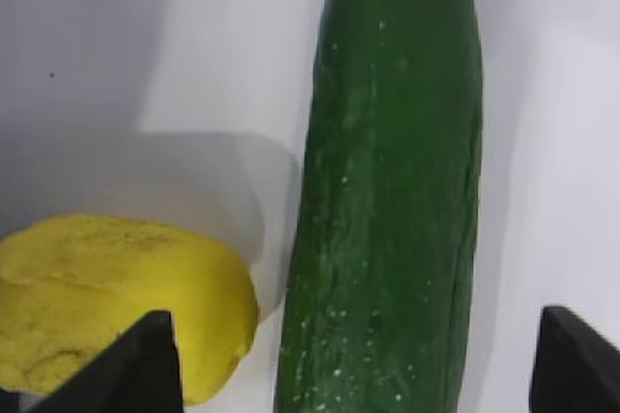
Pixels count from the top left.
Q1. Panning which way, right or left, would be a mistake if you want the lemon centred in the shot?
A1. right

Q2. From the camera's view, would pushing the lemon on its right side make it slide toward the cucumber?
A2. no

